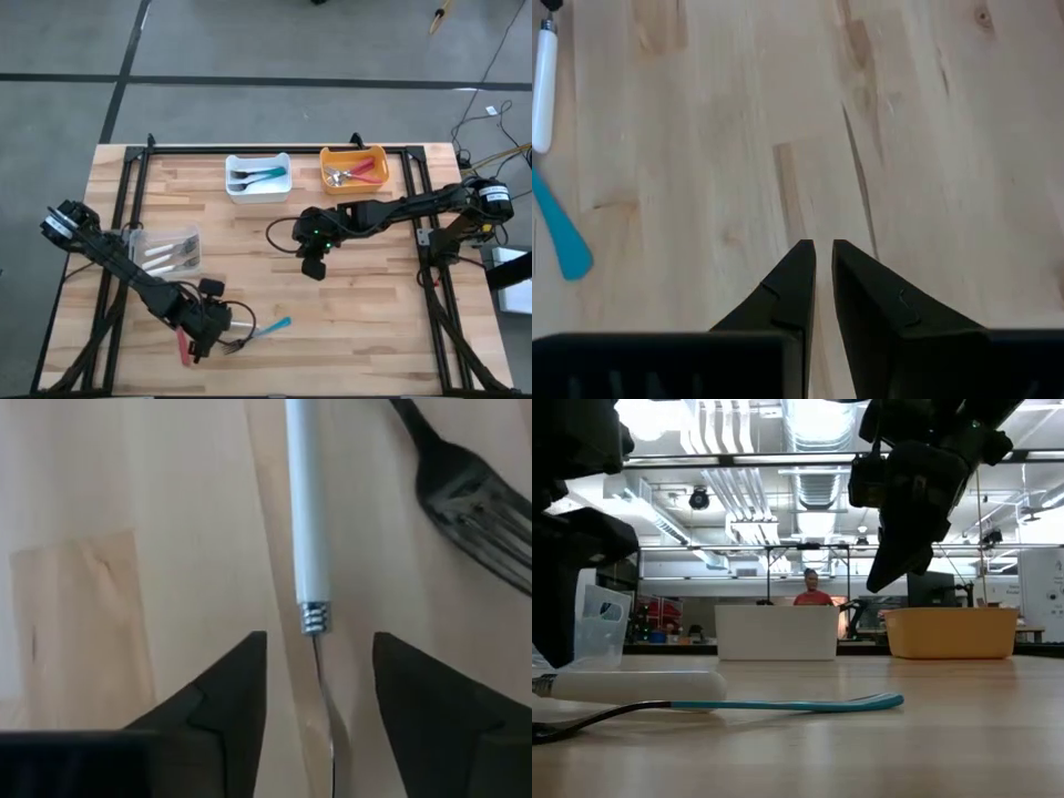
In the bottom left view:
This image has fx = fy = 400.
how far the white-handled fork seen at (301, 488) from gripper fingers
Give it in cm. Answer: approximately 5.0 cm
